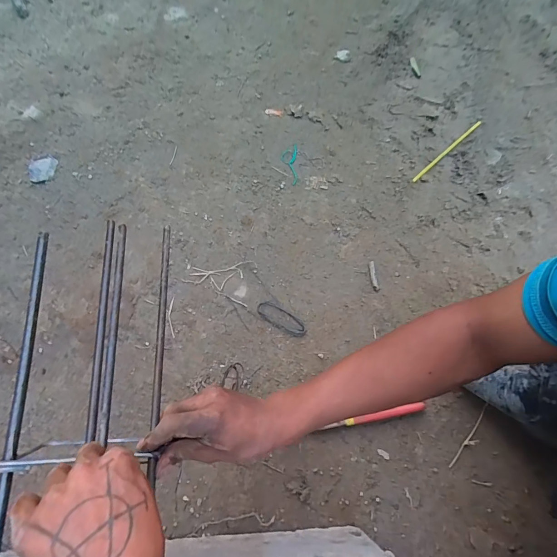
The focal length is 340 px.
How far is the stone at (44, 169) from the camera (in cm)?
65.4
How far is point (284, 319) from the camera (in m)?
0.568
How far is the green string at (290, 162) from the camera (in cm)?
68.7
